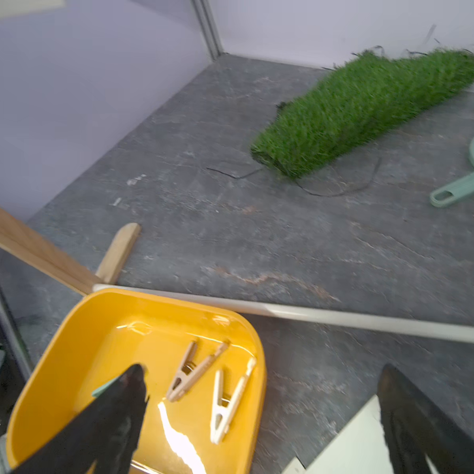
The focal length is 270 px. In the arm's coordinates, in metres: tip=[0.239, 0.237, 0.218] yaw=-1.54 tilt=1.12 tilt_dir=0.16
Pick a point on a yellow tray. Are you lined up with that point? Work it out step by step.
Yellow tray: pixel (165, 303)
Spot straight below the gripper: (312, 420)
Gap right in the image ≈ -0.144 m
Gap up in the image ≈ 0.095 m
Image right, in the arm's axes = (cos(yaw), sin(yaw)) = (cos(-1.54), sin(-1.54)) = (0.031, -1.000)
Image up, in the arm's axes = (-sin(yaw), cos(yaw)) = (1.000, 0.031)
Move = gap right × image right + gap up × image up = -0.144 × (0.031, -1.000) + 0.095 × (1.000, 0.031) = (0.091, 0.147) m
New position = tip + move = (0.239, 0.237) + (0.091, 0.147) = (0.330, 0.384) m
Length of the move = √(0.091² + 0.147²) = 0.173 m
Lined up (within 0.02 m)? 0.173 ≥ 0.02, so no
